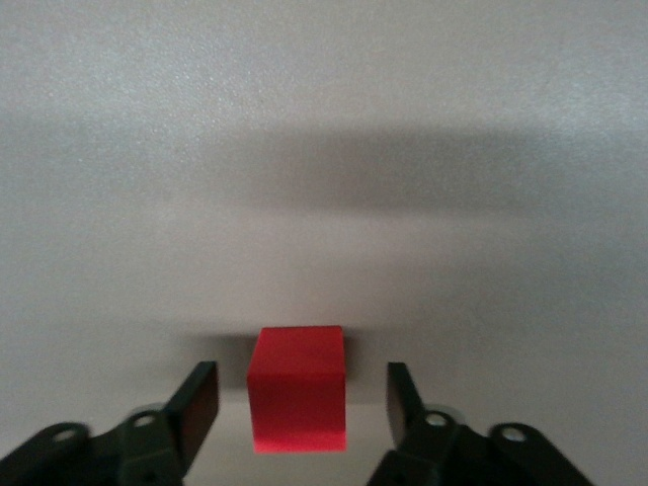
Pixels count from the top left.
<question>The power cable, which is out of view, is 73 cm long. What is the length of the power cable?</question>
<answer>73 cm</answer>
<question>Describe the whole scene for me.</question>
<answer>A red block sits on a plain, pale grey surface near the bottom of the view, between two black gripper fingers. Soft, blurry shadows fall across the surface behind it, and the rest of the surface is empty.</answer>
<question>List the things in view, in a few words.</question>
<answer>Red block, two black gripper fingers, grey surface</answer>
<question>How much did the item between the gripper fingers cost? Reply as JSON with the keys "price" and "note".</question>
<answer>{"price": null, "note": "The price can't be told from the photo."}</answer>
